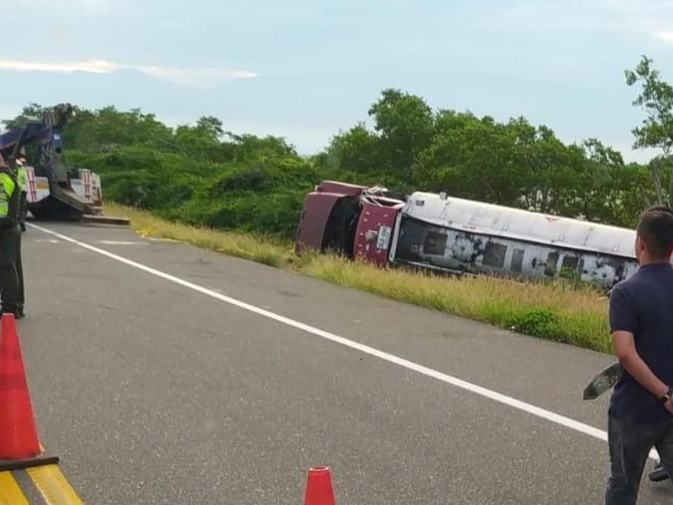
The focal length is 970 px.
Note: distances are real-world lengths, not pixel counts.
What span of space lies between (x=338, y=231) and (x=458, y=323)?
330 inches

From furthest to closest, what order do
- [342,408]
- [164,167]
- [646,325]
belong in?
[164,167], [342,408], [646,325]

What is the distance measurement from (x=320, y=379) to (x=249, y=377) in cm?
61

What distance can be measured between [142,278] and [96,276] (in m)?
0.73

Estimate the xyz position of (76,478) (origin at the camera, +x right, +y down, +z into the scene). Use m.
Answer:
(-1.45, 1.26, 5.40)

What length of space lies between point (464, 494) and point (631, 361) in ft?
5.50

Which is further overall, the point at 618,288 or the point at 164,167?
the point at 164,167

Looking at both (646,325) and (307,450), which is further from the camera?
(307,450)

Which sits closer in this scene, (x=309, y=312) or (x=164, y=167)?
(x=309, y=312)

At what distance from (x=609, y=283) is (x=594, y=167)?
18864mm

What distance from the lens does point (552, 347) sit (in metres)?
10.6

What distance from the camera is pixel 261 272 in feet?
56.7

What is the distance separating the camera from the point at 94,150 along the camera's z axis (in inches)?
2588

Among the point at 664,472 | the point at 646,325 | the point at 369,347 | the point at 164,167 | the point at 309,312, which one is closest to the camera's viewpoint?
the point at 646,325

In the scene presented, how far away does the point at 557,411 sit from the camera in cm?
755

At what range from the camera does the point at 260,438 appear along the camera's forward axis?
6.38 m

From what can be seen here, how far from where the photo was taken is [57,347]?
9252 millimetres

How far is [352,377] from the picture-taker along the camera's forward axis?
332 inches

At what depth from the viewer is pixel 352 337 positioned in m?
10.6

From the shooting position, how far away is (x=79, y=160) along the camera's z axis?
2100 inches

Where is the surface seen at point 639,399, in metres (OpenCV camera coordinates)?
(1.33, 0.65, 4.24)

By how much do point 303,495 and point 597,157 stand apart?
31.1 m

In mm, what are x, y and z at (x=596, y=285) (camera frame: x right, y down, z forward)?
(4273, 547, 15875)
